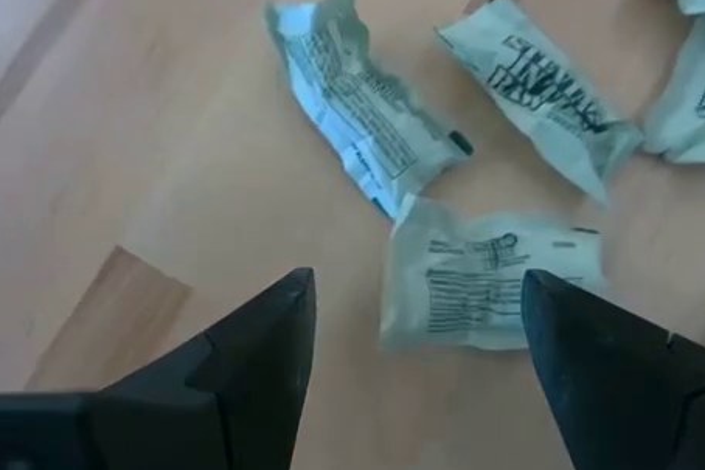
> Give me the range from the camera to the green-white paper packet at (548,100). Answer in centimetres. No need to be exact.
12
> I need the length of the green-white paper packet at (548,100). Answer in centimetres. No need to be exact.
5
